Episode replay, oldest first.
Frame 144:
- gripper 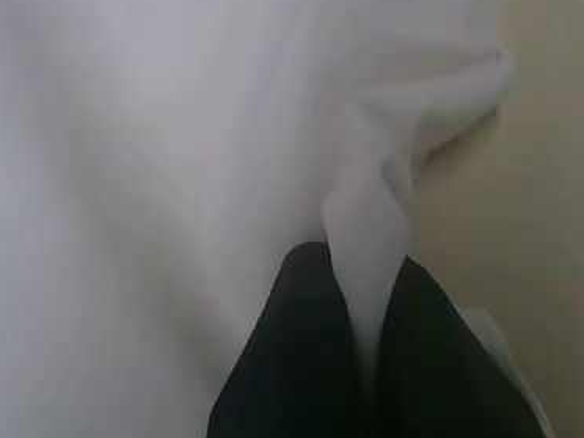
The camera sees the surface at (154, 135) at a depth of 0.099m.
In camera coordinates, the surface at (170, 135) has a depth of 0.099m.
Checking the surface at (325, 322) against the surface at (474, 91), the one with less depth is the surface at (325, 322).
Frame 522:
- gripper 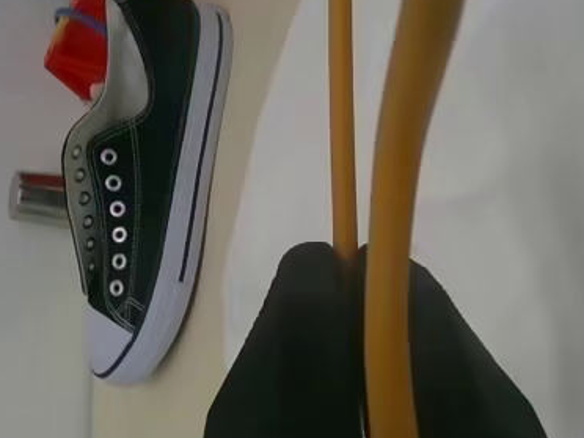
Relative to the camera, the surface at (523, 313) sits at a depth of 0.192m.
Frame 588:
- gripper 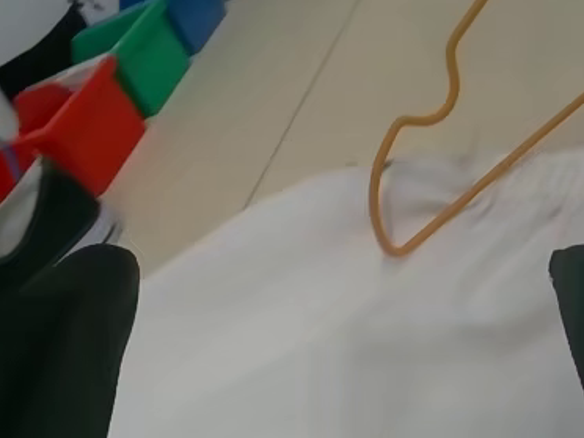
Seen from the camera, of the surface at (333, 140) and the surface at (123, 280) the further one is the surface at (333, 140).
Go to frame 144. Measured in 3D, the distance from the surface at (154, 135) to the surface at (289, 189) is 0.025m.
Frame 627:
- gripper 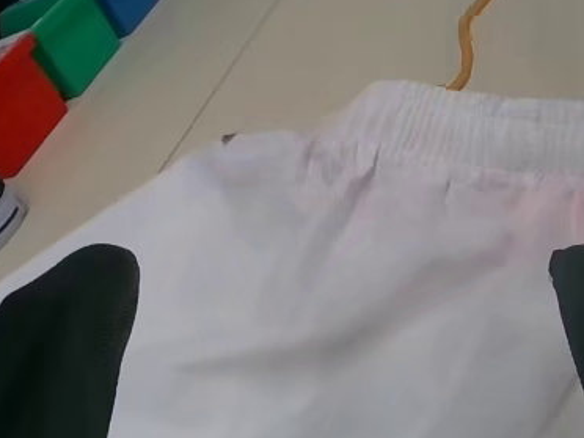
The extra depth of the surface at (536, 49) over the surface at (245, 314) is 0.077m.
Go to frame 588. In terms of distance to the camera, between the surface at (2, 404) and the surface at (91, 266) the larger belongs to the surface at (91, 266).
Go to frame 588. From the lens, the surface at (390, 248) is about 0.280m away.
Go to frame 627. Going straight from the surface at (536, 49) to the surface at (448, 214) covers 0.141m.
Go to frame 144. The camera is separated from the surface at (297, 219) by 0.089m.
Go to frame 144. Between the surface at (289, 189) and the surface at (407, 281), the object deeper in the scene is the surface at (289, 189).
